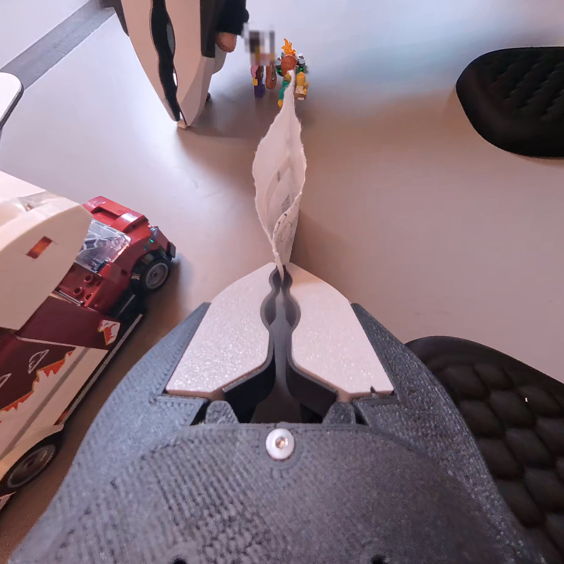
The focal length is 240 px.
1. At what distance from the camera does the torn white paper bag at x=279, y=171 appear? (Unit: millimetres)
99 millimetres
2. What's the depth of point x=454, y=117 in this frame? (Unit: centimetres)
22.1 centimetres
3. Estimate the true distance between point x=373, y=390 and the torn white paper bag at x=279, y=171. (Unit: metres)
0.088 metres
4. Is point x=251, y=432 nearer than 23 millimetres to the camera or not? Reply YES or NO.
NO
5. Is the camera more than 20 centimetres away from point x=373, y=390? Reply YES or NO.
NO
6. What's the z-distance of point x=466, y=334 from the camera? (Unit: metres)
0.147 metres
